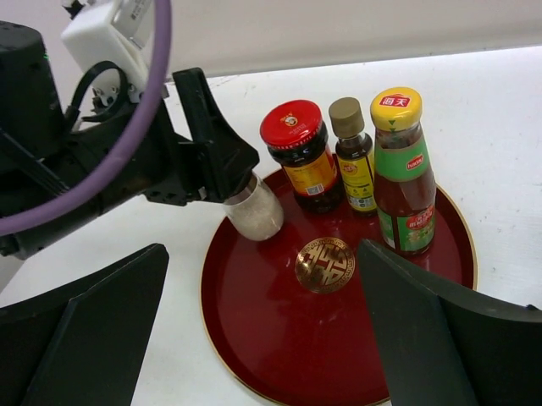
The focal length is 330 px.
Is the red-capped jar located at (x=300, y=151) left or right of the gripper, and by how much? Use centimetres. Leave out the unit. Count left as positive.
-3.4

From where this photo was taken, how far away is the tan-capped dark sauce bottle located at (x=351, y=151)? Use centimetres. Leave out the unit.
32.0

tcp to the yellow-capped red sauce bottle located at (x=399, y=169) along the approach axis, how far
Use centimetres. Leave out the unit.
10.0

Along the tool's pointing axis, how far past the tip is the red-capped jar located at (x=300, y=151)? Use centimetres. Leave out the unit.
17.5

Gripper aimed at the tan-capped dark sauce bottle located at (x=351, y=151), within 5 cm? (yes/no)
no

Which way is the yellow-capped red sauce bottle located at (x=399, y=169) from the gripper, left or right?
right

